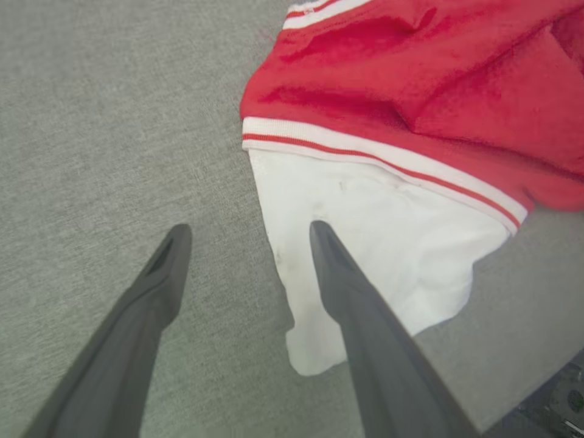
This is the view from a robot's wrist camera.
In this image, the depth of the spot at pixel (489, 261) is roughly 6.7 in.
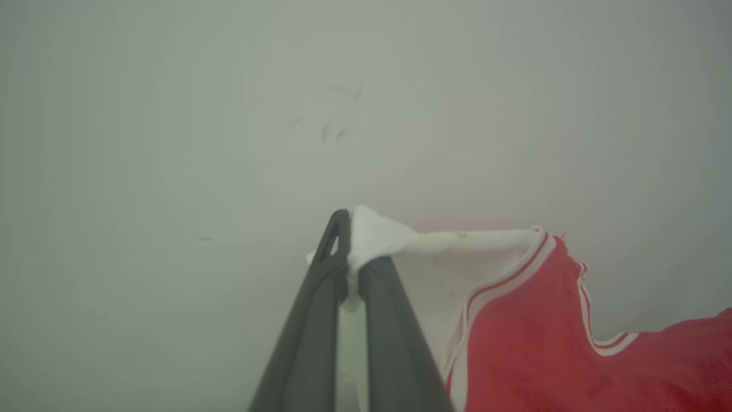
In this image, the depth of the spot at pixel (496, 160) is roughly 9.5 in.
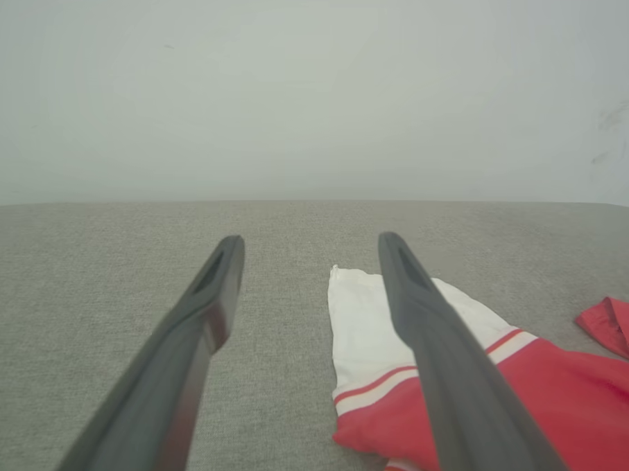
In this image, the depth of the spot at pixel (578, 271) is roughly 13.5 in.
